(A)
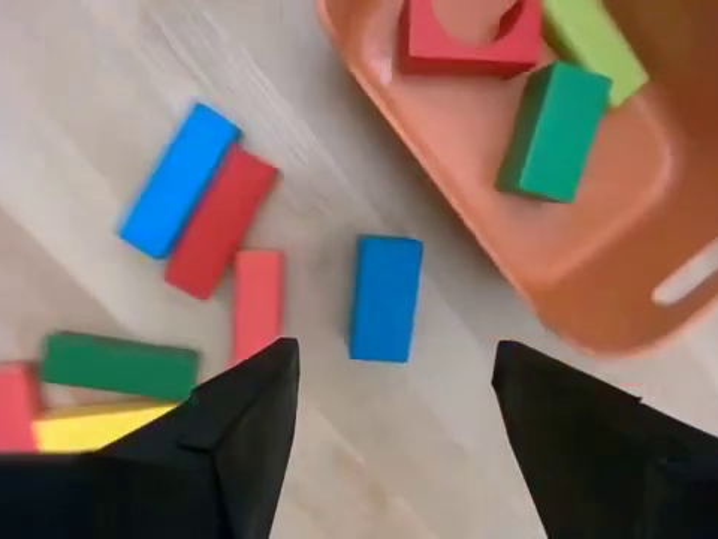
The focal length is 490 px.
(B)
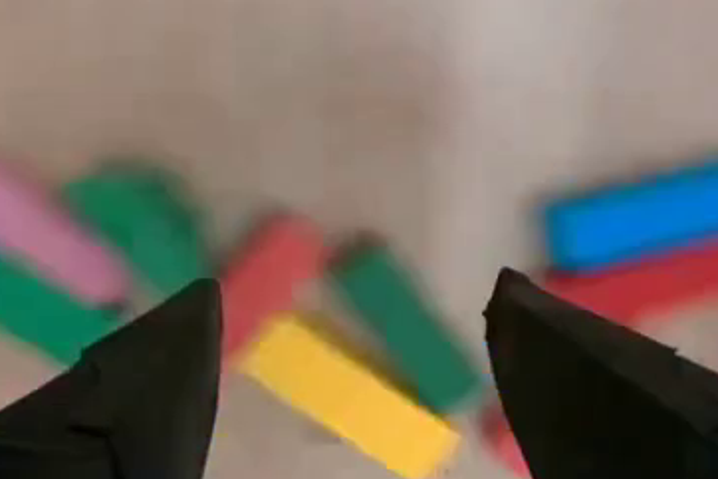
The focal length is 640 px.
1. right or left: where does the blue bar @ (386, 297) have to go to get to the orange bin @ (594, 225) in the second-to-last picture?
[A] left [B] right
B
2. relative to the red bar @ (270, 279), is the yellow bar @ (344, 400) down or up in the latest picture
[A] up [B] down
B
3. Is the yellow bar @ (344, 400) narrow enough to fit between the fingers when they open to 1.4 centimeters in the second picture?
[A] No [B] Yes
A
